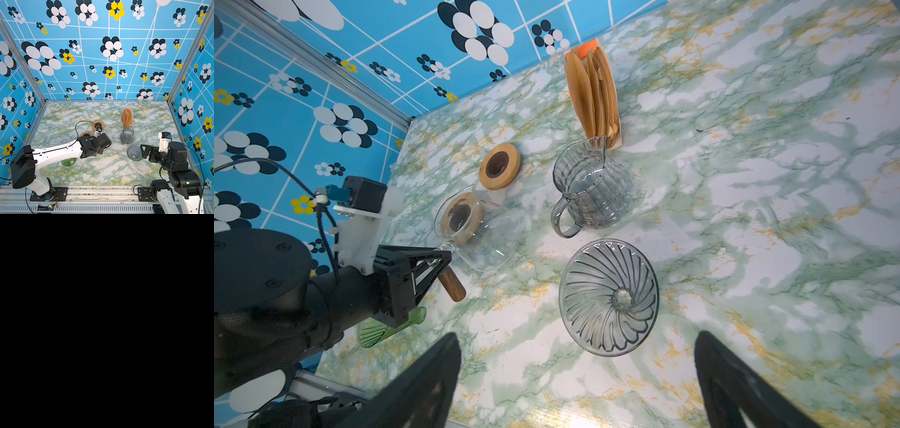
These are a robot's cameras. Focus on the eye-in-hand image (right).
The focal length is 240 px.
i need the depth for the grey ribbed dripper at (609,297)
12.1 inches
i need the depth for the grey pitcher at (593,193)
11.9 inches
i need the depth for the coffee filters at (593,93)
14.6 inches
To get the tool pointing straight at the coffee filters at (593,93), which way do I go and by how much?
1.2 inches to the right / 2.7 inches up
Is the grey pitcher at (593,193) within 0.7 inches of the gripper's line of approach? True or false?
False
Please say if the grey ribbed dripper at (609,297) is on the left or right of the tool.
Right
